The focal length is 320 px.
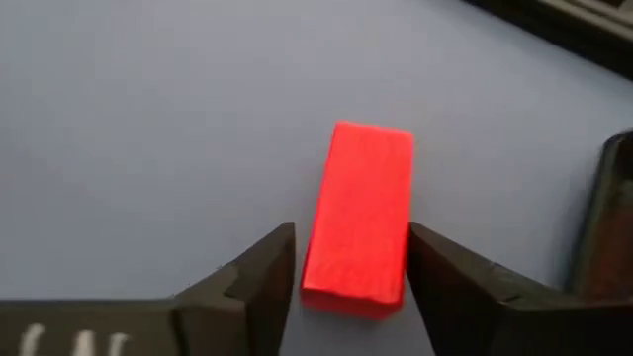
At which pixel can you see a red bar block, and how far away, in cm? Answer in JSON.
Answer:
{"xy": [358, 213], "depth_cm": 10.0}

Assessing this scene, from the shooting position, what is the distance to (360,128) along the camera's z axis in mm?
114

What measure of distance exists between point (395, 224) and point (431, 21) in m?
0.163

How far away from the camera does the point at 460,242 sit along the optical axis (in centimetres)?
12.9

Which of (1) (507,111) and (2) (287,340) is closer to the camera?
(2) (287,340)

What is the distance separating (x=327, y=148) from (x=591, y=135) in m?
0.132

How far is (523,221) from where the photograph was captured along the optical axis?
0.441ft

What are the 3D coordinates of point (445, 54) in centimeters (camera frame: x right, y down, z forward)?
(7.5, -7.3, 18.7)

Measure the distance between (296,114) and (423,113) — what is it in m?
0.066

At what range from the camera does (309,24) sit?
0.654ft

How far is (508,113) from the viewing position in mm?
165

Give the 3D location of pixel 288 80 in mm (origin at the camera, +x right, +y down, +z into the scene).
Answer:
(-16, -53, 175)

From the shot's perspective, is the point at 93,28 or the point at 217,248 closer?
the point at 217,248

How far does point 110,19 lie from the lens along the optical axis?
0.650 feet

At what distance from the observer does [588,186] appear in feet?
0.470

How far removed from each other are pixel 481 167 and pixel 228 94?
0.429ft

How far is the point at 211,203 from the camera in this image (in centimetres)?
13.7

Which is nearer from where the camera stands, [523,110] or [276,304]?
[276,304]
